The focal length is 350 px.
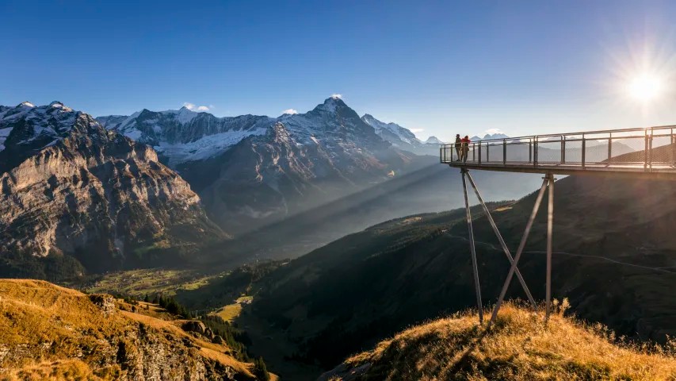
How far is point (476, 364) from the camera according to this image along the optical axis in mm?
17906

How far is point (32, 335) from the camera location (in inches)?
1404

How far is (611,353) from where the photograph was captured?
1592 cm

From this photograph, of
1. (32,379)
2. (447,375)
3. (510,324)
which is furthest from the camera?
(32,379)

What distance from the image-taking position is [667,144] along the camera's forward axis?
68.1 ft

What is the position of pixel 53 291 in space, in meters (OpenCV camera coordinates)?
(-39.07, 13.88, 48.00)

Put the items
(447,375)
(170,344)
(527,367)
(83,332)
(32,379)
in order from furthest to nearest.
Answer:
(170,344) > (83,332) > (32,379) > (447,375) > (527,367)

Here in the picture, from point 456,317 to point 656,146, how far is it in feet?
67.8

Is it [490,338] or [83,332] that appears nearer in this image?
[490,338]

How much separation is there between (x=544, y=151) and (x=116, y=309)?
65.5 m

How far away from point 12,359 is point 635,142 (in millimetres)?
52966

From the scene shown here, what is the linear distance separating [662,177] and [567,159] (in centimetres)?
663

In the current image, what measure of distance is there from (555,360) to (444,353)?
7.69m

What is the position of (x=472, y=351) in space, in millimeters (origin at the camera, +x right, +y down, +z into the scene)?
(7776, 9262, 20172)

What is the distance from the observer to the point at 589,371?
14.3 meters

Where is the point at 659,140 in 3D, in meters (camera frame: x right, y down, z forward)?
(17.52, -2.70, 19.03)

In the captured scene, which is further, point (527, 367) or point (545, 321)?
point (545, 321)

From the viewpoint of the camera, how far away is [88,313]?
1849 inches

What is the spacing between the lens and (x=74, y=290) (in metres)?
66.1

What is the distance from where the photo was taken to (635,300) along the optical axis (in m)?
77.9

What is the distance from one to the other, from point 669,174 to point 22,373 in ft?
160

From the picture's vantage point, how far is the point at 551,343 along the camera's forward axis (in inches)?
696

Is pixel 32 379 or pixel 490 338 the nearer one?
pixel 490 338
